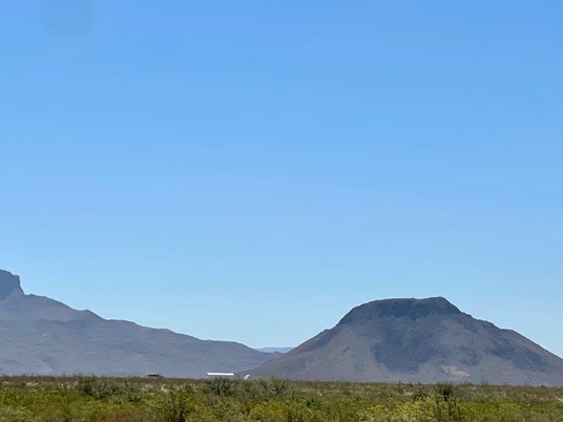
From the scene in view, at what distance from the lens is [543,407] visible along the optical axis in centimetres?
4312

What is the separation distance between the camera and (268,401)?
3985 centimetres

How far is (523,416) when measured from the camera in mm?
33246

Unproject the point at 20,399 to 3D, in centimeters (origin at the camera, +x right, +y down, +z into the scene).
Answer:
(-984, 715, 4044)

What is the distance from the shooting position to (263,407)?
110 feet

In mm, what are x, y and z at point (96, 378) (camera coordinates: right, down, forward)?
(-11721, 10659, 67502)

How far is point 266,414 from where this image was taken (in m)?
31.1

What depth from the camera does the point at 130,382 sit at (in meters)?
78.4

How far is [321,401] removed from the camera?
149 ft

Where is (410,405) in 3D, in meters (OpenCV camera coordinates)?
(2.21, 3.35, 17.89)

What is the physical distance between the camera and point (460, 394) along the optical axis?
6230 centimetres

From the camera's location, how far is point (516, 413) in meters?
34.5
